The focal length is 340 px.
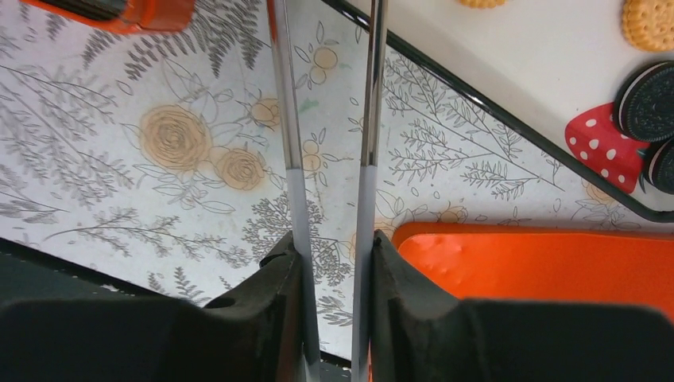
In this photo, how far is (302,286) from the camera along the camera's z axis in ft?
0.342

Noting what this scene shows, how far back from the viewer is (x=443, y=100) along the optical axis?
203mm

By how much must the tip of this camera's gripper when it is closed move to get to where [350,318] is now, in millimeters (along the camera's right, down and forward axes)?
(9, 79, 121)

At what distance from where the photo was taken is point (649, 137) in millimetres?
206

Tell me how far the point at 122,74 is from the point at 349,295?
20.3 cm

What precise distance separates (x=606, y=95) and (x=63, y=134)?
12.63 inches

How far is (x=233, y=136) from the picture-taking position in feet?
0.662

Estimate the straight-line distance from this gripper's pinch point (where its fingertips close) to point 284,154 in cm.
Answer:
7.9

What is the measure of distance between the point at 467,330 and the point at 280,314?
4.4 cm

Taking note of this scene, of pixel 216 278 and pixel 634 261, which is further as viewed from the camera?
pixel 634 261

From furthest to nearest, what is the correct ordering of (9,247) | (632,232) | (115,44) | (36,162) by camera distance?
(632,232), (9,247), (36,162), (115,44)

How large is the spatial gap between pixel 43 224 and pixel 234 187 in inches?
4.87

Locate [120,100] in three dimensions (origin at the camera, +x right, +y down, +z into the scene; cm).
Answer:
(-12.1, -5.2, 18.8)

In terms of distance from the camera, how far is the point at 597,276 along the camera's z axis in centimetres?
26.9

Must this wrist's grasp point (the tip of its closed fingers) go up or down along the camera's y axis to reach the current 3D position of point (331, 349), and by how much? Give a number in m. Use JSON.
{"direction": "down", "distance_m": 0.109}

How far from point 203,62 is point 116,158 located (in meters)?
0.079

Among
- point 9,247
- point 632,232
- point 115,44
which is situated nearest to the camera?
point 115,44

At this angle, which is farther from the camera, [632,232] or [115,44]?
[632,232]

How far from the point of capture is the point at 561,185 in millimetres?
235

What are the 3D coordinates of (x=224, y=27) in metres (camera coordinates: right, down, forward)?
(-0.060, -0.087, 0.177)

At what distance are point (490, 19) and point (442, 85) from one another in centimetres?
4.1

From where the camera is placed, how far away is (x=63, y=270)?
230 millimetres

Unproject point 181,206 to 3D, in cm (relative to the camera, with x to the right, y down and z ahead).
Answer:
(-10.1, 0.7, 21.8)

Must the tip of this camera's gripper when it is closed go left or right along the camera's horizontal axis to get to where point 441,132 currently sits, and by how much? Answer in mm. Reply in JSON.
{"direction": "right", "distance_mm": 63}

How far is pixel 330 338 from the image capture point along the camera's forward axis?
27.7 cm

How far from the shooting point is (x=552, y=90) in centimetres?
20.3

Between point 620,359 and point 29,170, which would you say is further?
point 29,170
